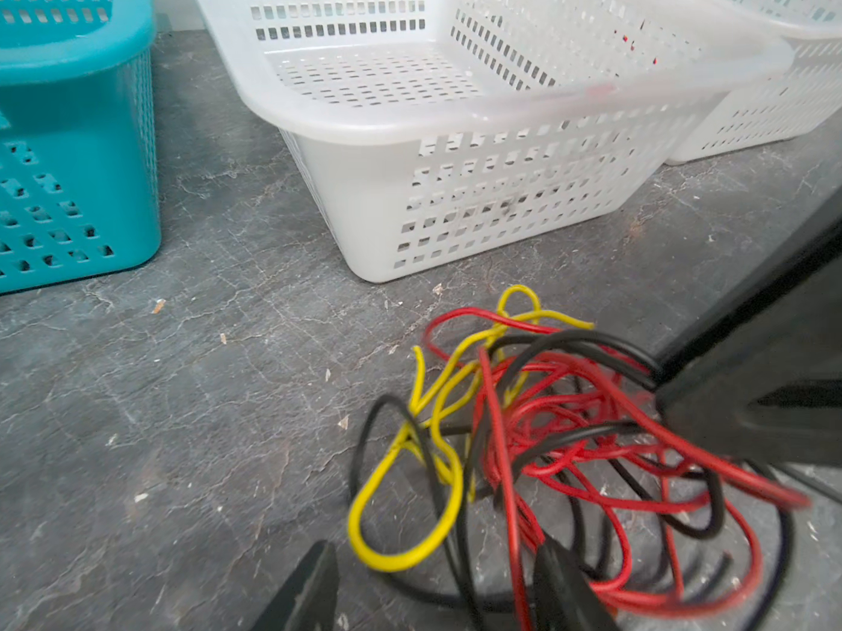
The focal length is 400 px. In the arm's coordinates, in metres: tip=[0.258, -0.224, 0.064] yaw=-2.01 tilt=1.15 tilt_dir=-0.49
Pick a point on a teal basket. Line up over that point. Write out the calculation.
Teal basket: pixel (1, 142)
Spot straight below the gripper: (410, 605)
Error right in the image: about -0.145 m
Error up in the image: about 0.114 m
Image right, in the arm's axes = (cos(yaw), sin(yaw)) = (cos(-2.01), sin(-2.01)) = (-0.425, -0.905)
Image up, in the arm's axes = (-sin(yaw), cos(yaw)) = (0.905, -0.425)
Move = error right * image right + error up * image up = -0.145 * (-0.425, -0.905) + 0.114 * (0.905, -0.425) = (0.165, 0.083) m
New position = tip + move = (0.258, -0.224) + (0.165, 0.083) = (0.423, -0.141) m
Length of the move = sqrt(0.165^2 + 0.083^2) = 0.185 m
Lined up to begin with (within 0.02 m)? 0.185 >= 0.02, so no
